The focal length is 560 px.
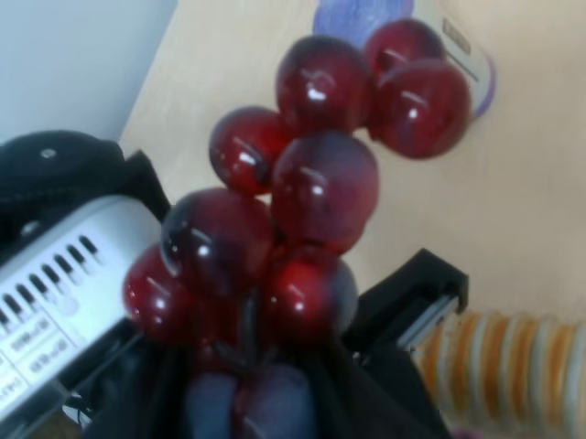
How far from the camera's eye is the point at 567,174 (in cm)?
24.0

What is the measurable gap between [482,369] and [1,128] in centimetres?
36.2

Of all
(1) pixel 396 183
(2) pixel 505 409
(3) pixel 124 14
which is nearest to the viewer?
(2) pixel 505 409

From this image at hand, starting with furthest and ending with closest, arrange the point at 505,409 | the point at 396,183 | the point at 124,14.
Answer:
the point at 124,14
the point at 396,183
the point at 505,409

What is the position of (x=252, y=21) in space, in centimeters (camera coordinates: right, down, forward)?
(-2.8, -12.8, 34.3)

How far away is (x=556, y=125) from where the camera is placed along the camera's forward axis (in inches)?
9.59

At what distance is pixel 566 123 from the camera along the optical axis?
0.241m

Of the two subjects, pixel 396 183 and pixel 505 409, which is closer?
pixel 505 409

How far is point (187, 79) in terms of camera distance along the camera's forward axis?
379 millimetres

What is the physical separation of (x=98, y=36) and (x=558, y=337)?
34.1cm

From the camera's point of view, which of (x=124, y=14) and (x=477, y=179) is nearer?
(x=477, y=179)

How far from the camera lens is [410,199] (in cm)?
28.5

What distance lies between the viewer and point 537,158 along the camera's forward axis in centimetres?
24.8

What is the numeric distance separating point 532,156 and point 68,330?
212mm

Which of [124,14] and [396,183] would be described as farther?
[124,14]

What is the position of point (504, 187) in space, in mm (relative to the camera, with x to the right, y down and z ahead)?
(93, -20, 256)

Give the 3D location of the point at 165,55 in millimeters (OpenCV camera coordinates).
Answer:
(-93, -123, 396)

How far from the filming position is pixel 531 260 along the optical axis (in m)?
0.247

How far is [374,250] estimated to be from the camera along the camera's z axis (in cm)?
29.8

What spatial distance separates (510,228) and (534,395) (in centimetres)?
7.3

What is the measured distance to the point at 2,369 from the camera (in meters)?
0.100

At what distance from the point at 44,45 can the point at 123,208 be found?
315 millimetres
